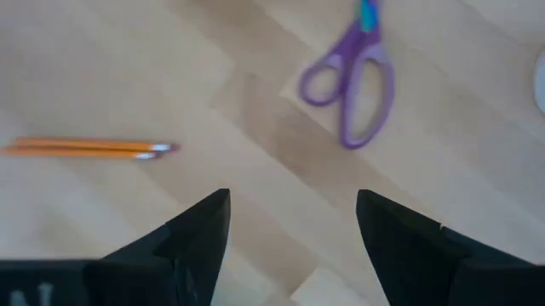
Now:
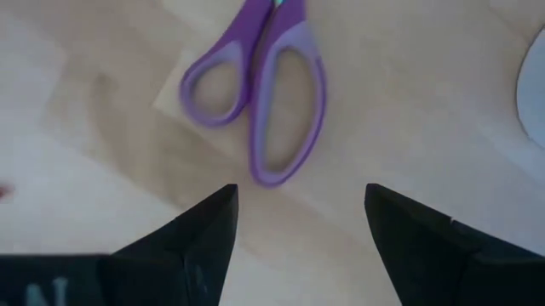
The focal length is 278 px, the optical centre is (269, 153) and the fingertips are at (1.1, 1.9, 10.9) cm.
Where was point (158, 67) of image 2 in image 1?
[286, 69]
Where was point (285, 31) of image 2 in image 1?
[369, 48]
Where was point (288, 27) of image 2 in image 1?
[370, 45]
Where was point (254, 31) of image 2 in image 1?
[349, 47]
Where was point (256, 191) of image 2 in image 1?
[342, 153]
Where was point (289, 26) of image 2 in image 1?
[371, 45]
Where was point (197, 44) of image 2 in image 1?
[311, 56]
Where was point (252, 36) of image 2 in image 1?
[348, 51]
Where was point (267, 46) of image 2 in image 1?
[357, 56]
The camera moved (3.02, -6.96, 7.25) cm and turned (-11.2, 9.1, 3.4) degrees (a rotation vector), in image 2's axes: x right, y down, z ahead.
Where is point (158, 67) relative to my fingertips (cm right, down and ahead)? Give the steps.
Same point in image 1: (286, 69)
Lens distortion: small
Corrected for the turn = (286, 69) rotated by (11.2, -9.1, -3.4) degrees = (234, 5)
Disparity in x = 234 − 158 = 76 px
Pixels from centre = 234 − 269 = -35 px
Depth = (focal length × move right − pixels from centre × move ahead) / disparity = (278 × 3.02 − (-35) × 7.25) / 76 = (839.56 − (-253.75)) / 76 = 1093.31 / 76 = 14.4 cm
Right of the camera = (x − centre x) × depth / focal length = (158 − 269) × 14.4 / 278 = -5.7 cm
Down from the camera = (y − centre y) × depth / focal length = (67 − 153) × 14.4 / 278 = -4.5 cm
From the fingertips = (right, down, depth) − fingertips = (-5.7, -4.5, 14.4) − (1.1, 1.9, 10.9) = (-6.8, -6.4, 3.5) cm
Between the fingers? no
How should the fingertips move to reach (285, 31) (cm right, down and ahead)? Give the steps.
Same point in image 1: (369, 48)
Lens distortion: small
Corrected for the turn = (369, 48) rotated by (11.2, -9.1, -3.4) degrees = (320, -19)
Disparity in y = -19 − 31 = -50 px
Pixels from centre = -19 − 153 = -172 px
Depth = (focal length × move down − pixels from centre × move ahead) / disparity = (278 × (-6.96) − (-172) × 7.25) / (-50) = (-1934.88 − (-1247)) / (-50) = -687.88 / (-50) = 13.8 cm
Right of the camera = (x − centre x) × depth / focal length = (285 − 269) × 13.8 / 278 = 0.8 cm
Down from the camera = (y − centre y) × depth / focal length = (31 − 153) × 13.8 / 278 = -6.1 cm
From the fingertips = (right, down, depth) − fingertips = (0.8, -6.1, 13.8) − (1.1, 1.9, 10.9) = (-0.3, -8.0, 2.9) cm
Between the fingers? no
